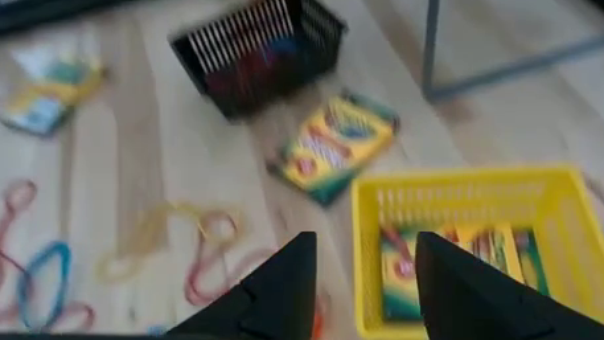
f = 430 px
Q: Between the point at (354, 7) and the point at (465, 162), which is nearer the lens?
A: point at (465, 162)
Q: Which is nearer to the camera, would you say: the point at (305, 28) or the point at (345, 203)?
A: point at (345, 203)
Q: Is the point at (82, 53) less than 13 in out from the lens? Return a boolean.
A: False
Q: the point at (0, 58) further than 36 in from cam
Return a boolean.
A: False
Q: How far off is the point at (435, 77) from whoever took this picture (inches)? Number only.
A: 17.0
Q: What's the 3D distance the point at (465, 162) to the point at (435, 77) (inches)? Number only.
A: 4.3
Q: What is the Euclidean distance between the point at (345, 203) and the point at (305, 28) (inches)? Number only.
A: 9.1
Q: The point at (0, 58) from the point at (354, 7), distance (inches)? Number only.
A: 18.4
